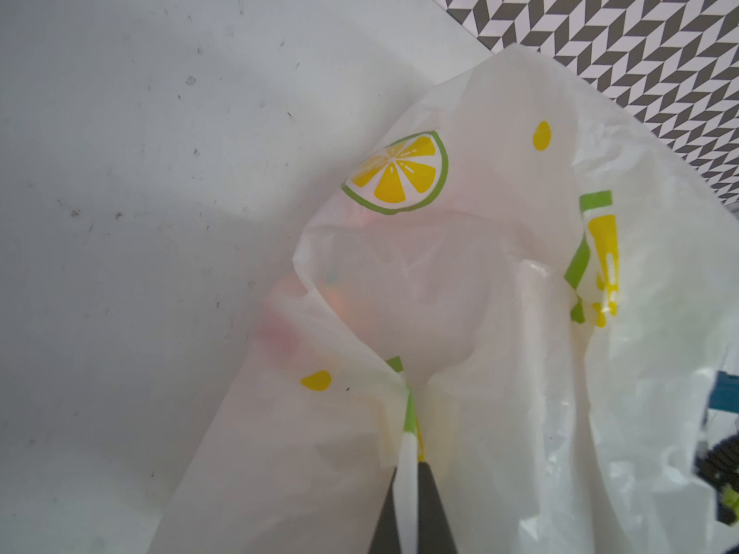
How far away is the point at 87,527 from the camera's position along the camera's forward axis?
0.133m

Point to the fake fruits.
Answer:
(279, 330)

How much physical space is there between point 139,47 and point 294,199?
0.108m

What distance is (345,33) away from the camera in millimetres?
279

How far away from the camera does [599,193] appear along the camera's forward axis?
113 millimetres

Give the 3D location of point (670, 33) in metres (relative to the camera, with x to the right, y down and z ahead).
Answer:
(0.367, -0.279, 0.365)

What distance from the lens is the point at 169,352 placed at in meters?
0.161

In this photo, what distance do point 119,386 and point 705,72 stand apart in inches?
26.99

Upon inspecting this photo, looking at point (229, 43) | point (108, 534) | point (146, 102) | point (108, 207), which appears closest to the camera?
point (108, 534)

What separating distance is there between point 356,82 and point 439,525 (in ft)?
0.943

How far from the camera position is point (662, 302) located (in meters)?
0.096

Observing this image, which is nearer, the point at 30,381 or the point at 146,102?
the point at 30,381

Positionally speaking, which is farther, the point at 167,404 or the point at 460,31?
the point at 460,31

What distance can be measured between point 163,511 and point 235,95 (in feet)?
0.716

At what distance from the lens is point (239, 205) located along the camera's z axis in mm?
196

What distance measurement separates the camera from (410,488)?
74mm

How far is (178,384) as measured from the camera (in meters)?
0.159

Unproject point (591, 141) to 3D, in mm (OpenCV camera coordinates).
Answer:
(90, -51, 121)
